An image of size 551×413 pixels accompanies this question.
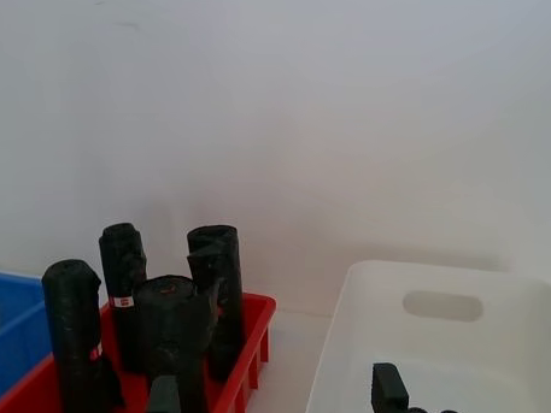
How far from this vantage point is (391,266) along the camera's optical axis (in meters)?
0.49

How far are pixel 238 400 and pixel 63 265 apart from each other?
190 millimetres

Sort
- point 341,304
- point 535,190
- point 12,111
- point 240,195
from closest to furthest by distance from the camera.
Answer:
point 341,304 → point 535,190 → point 240,195 → point 12,111

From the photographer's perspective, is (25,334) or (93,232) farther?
(93,232)

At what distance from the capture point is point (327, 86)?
518 mm

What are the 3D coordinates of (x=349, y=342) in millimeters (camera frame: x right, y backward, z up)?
(75, -480, -140)

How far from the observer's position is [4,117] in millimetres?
633

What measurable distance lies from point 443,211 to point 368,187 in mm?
85

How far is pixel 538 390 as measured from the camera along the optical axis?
1.411 ft

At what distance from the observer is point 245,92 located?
543mm

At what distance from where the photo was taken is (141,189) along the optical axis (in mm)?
618

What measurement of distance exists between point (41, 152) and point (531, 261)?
0.62m

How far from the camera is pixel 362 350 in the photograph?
1.648 feet

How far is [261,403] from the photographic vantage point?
450 millimetres

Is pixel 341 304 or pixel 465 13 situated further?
pixel 465 13

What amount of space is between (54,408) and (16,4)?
0.47 m

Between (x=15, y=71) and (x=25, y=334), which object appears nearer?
(x=25, y=334)

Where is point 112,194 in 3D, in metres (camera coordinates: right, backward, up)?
(-0.217, -0.631, 0.016)

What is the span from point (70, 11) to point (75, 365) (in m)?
0.42

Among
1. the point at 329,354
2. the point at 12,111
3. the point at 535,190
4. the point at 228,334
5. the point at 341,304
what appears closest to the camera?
the point at 329,354

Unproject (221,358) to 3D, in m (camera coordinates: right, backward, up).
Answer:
(-0.053, -0.458, -0.150)

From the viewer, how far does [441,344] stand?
1.610 ft
